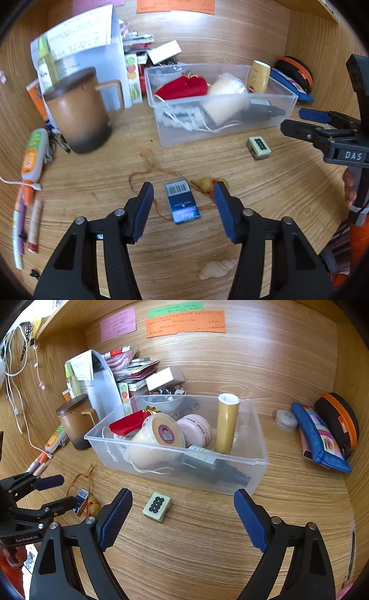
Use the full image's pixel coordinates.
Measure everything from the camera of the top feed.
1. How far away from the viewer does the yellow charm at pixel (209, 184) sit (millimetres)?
About 145 mm
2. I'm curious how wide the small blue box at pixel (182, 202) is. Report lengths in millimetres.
About 27 mm
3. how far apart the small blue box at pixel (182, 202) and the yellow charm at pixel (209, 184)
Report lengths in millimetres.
About 33 mm
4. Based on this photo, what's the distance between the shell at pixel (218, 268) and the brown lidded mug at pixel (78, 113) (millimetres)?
About 234 mm
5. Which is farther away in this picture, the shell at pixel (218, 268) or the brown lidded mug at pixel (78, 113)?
The brown lidded mug
